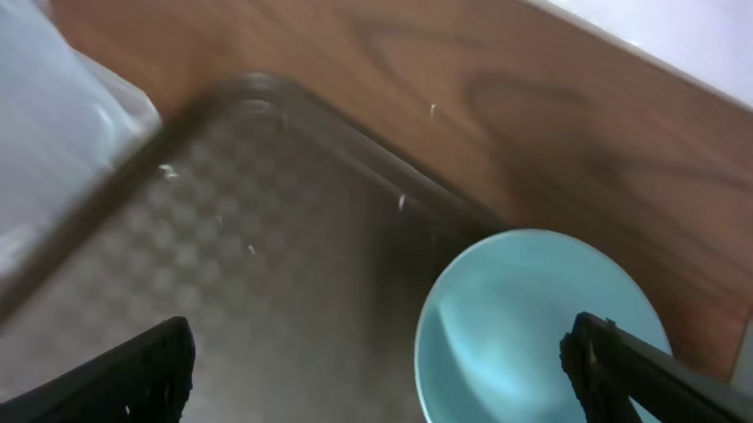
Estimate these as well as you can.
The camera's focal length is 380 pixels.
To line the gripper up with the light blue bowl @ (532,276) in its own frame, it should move 3 inches right and 2 inches down.
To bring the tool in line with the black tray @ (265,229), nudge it left.
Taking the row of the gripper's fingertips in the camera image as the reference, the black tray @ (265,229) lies above it.
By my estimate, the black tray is 9 inches from the camera.
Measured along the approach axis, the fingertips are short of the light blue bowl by 4 inches.
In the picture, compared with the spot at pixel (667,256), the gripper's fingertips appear lower.
